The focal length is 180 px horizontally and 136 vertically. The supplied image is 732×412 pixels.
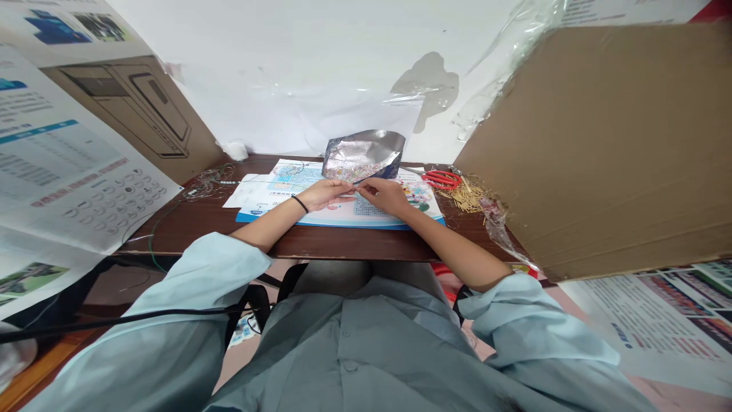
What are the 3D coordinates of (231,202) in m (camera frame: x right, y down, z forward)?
(-0.282, -0.014, 0.392)

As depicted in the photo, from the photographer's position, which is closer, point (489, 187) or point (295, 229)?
point (295, 229)

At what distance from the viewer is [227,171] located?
0.470 metres

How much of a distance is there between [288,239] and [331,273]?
18.8cm

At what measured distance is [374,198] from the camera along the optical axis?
1.133 ft

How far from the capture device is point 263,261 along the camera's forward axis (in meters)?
0.272

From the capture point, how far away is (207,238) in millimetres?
252

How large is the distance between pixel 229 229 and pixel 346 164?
332 millimetres

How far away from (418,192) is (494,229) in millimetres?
189

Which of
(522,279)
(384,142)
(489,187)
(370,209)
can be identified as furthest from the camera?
(384,142)

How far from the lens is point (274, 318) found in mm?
433

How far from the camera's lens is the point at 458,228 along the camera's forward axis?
38.5cm

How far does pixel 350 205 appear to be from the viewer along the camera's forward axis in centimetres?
40.6

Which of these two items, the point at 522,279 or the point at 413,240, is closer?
the point at 522,279

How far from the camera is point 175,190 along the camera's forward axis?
0.403 m

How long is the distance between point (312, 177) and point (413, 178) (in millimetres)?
270

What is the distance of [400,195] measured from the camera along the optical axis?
33.4 centimetres

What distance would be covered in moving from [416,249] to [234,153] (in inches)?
21.78

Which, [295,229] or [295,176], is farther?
[295,176]

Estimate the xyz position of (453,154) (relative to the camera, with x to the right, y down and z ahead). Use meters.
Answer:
(0.268, -0.207, 0.545)

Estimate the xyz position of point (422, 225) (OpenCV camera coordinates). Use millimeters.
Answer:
(103, 43, 322)

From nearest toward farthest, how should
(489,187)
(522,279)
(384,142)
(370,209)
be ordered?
(522,279), (370,209), (489,187), (384,142)

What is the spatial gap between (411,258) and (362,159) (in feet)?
1.183
